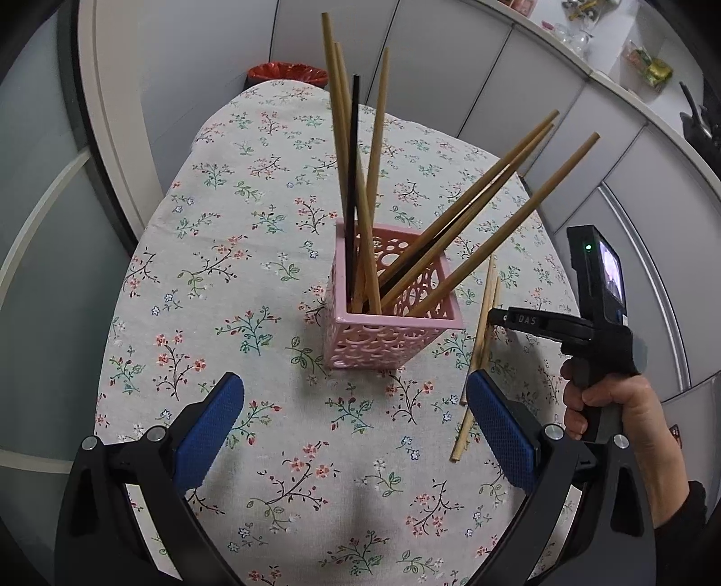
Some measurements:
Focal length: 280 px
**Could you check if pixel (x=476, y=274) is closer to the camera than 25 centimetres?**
No

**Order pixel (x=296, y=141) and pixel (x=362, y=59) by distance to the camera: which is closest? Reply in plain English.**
Pixel (x=296, y=141) is closer to the camera.

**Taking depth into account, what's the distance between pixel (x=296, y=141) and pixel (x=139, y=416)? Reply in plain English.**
My estimate is 41.1 centimetres.

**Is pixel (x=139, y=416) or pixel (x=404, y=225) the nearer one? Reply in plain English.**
Pretty sure it's pixel (x=139, y=416).

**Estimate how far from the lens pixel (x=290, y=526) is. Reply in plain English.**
It's 15.5 centimetres away.

